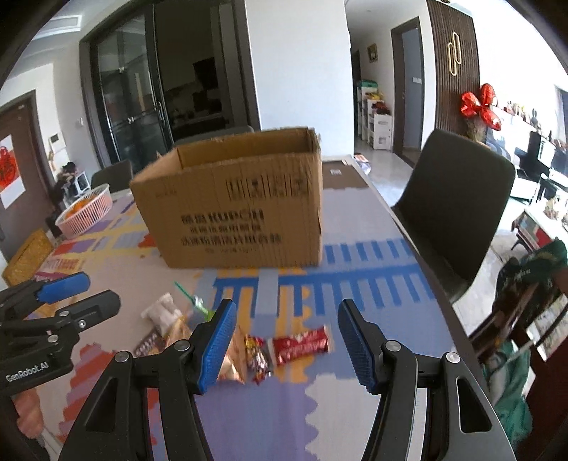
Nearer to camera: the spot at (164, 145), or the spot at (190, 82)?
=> The spot at (164, 145), I think.
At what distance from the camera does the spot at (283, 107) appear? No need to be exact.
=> 45 in from the camera.
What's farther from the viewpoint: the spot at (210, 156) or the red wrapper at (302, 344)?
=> The spot at (210, 156), I'd say.
